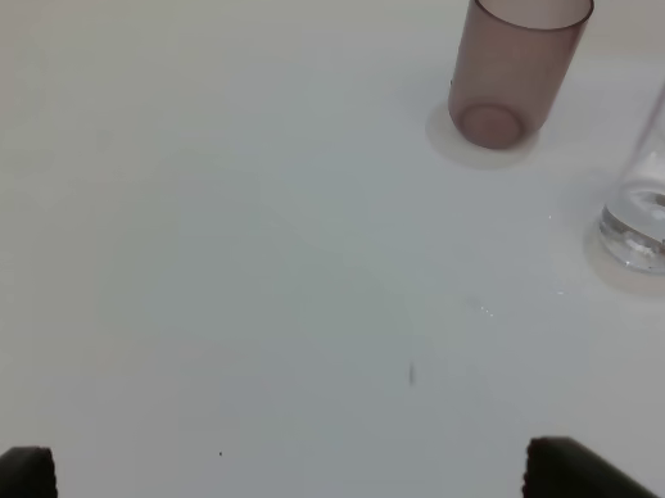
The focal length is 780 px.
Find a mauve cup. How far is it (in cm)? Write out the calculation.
Location: (530, 10)
Edge pixels: (463, 33), (563, 76)
Span in the image = √((563 - 463)² + (76 - 33)²) = 109 px
True span ≈ 5.9 cm
Depth = focal length × true span / span in the image = 780 × 5.9 / 109 = 42.2 cm
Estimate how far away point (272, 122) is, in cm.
48.6
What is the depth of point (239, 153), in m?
0.468
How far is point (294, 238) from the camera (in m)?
0.424
